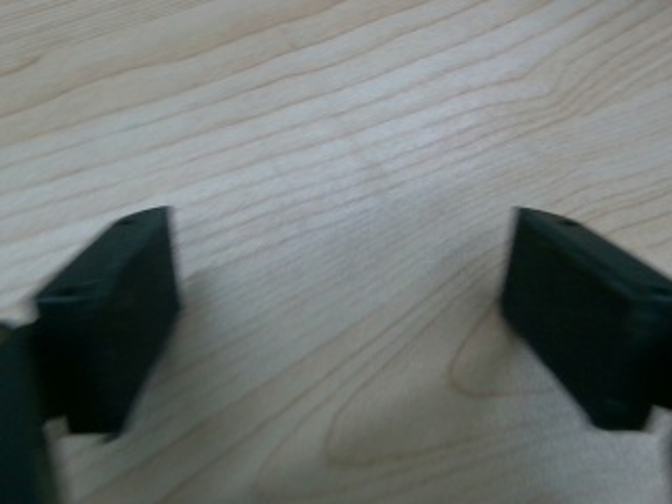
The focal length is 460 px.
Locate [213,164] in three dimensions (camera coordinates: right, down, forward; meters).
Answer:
(-0.039, -0.027, 0.141)

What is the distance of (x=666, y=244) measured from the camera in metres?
0.137

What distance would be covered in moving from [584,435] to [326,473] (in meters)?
0.067

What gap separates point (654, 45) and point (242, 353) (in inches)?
6.78

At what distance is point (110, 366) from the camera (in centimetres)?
7.1

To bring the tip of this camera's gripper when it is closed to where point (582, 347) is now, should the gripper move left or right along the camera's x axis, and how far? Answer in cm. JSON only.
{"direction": "right", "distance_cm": 4.5}

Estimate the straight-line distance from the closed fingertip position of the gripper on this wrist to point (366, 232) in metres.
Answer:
0.029

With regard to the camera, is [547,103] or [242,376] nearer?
[242,376]

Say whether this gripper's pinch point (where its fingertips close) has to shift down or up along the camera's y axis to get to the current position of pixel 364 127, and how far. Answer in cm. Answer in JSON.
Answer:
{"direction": "up", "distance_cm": 3.6}

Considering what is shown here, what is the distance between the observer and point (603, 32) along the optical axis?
0.538 feet

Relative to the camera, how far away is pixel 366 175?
0.465 ft

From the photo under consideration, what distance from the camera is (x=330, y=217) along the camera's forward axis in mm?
137

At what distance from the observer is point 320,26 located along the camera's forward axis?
0.160m

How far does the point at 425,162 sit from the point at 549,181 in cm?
3.8

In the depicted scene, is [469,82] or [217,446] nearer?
[217,446]

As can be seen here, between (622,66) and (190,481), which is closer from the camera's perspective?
(190,481)

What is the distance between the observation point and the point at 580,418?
0.121 meters

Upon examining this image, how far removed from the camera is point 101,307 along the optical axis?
2.68 inches

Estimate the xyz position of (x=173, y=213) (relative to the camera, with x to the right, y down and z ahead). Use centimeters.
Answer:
(-4.9, -1.2, 13.6)

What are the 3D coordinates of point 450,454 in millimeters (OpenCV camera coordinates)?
(29, 51, 117)

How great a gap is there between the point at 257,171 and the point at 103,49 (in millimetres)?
74

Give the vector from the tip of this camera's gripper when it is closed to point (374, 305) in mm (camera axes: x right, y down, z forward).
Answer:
(12, 20, 21)

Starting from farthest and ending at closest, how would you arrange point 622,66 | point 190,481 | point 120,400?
point 622,66 → point 190,481 → point 120,400

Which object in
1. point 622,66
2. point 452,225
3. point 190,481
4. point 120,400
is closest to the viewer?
point 120,400

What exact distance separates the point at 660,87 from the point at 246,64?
13.8cm

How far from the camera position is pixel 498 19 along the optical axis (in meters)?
0.164

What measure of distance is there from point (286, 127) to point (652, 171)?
0.375 feet
